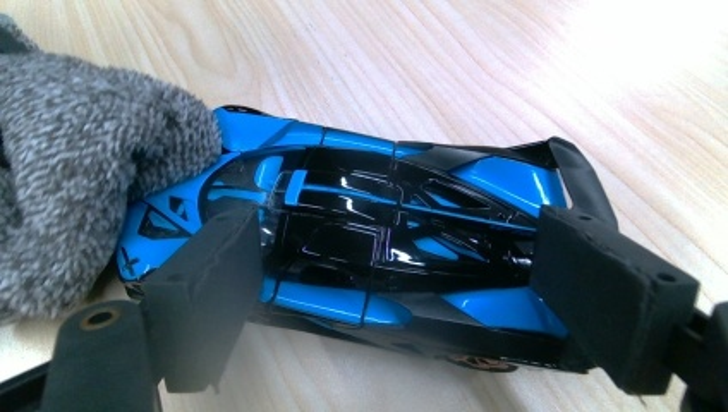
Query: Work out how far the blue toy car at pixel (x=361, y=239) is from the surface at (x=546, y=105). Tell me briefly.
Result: Looks like 12.4 cm.
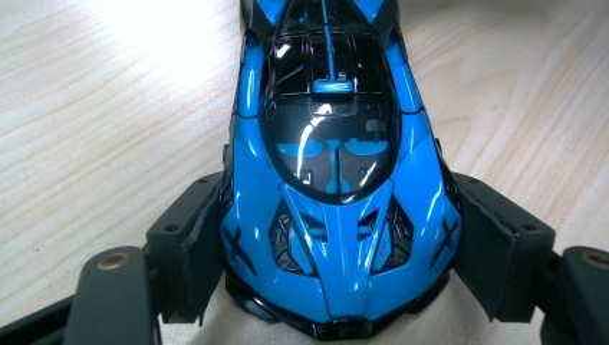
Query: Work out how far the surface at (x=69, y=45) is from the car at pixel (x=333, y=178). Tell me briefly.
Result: Looks like 15.9 cm.
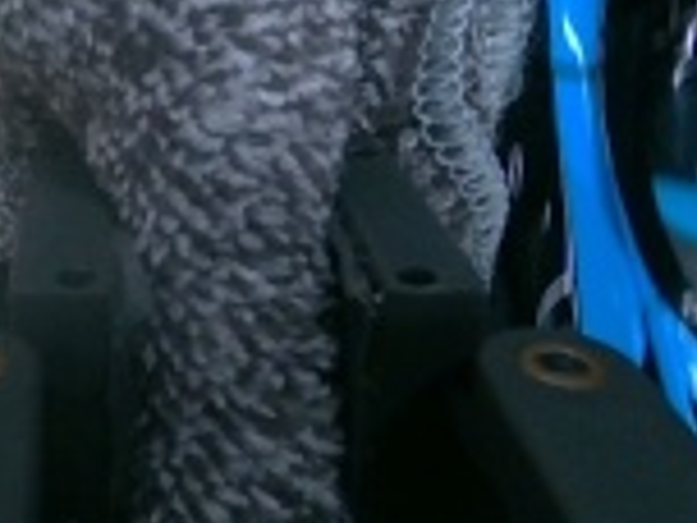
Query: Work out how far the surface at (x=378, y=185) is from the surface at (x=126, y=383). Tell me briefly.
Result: Looks like 2.6 cm.
